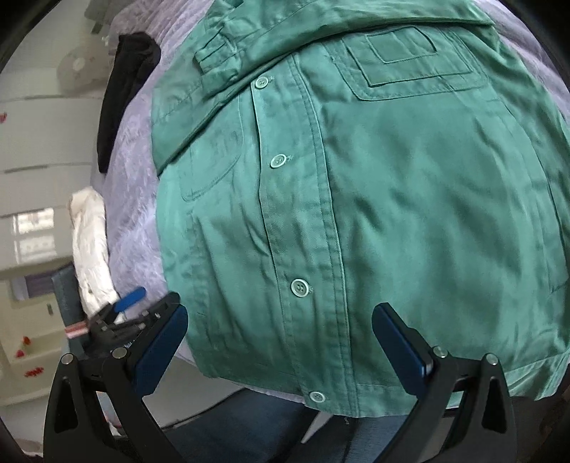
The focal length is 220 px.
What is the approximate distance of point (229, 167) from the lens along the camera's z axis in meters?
0.22

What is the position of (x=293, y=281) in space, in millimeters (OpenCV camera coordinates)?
(10, 29, 164)

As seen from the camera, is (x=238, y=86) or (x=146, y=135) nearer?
(x=238, y=86)

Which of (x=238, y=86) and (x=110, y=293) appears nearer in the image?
(x=238, y=86)

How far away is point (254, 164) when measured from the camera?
0.20 metres

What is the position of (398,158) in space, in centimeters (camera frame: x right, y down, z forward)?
(7.7, -5.4, 11.9)

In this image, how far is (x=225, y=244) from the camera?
21.1cm

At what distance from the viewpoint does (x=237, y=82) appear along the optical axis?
20.3 cm

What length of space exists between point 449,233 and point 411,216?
0.03 m

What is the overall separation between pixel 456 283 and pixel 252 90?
24.9cm

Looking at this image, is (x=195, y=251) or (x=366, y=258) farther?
(x=195, y=251)

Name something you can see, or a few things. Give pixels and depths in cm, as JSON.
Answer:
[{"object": "black garment", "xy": [123, 93], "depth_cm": 34.6}, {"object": "jacket", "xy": [392, 196], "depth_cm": 12.2}]

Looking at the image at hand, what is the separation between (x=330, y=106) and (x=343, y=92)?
18mm

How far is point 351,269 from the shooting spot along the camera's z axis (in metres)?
0.14

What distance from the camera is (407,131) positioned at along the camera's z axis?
4.60 inches

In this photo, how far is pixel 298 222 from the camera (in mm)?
159

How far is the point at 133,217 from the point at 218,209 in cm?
29.1

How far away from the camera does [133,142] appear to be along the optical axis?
357mm
